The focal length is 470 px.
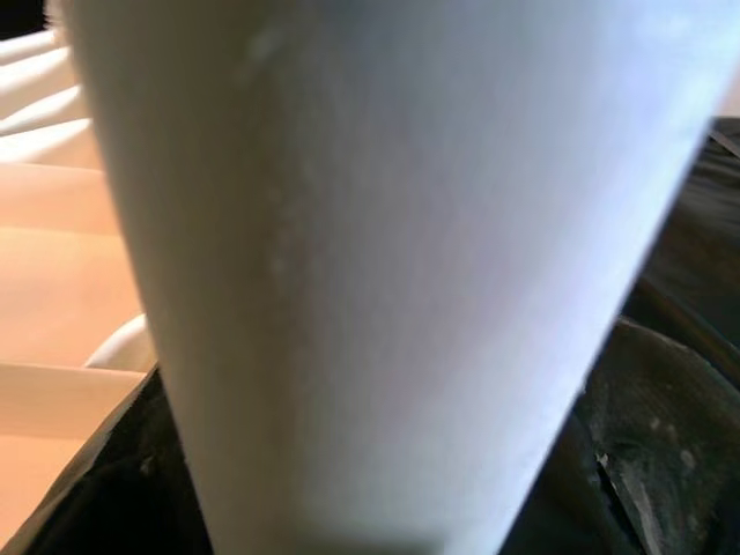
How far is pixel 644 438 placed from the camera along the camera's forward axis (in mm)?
62

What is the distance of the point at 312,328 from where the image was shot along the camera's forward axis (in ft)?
0.177

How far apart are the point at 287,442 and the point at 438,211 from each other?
0.035 meters

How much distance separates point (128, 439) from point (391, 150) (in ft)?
0.169

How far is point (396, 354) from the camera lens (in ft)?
0.179

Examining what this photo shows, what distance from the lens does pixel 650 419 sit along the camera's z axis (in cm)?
6.2

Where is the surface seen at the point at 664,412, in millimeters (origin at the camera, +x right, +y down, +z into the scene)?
(39, 19, 62)

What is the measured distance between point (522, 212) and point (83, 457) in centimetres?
6.2

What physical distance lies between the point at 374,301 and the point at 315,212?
12 millimetres

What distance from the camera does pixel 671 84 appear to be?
0.173 feet

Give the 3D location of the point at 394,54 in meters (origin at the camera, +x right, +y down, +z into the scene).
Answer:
(0.002, -0.020, 0.044)

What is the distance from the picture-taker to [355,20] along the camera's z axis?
0.143 feet

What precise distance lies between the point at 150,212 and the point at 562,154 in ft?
0.152

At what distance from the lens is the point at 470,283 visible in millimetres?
53

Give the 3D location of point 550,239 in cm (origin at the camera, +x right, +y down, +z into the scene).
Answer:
(2.0, -0.3, 5.3)

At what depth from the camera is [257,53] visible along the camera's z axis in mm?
44

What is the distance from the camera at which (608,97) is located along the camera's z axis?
1.90 inches
